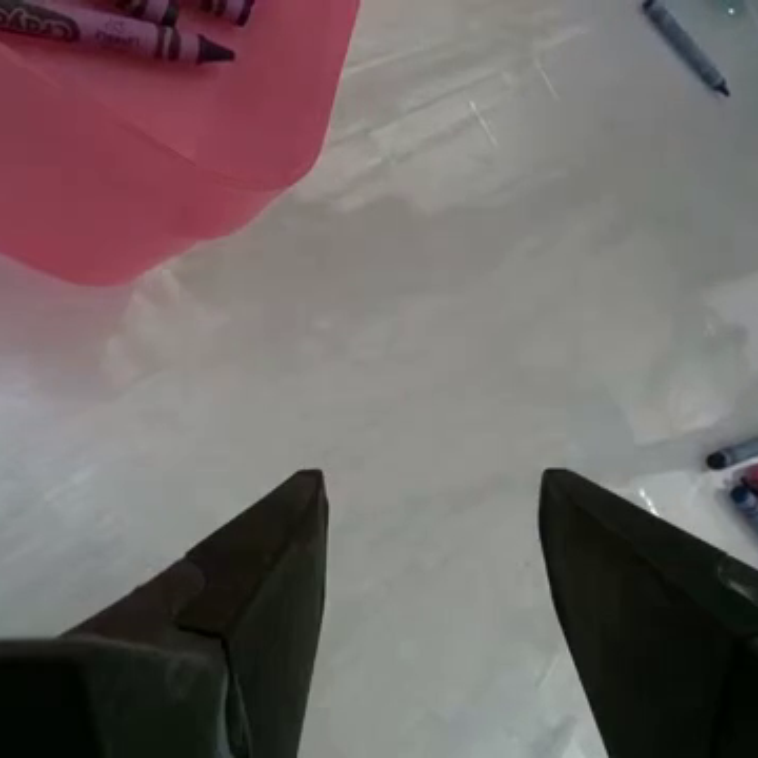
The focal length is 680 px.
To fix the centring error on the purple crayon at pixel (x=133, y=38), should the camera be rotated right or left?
left
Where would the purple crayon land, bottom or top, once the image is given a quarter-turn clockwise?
top
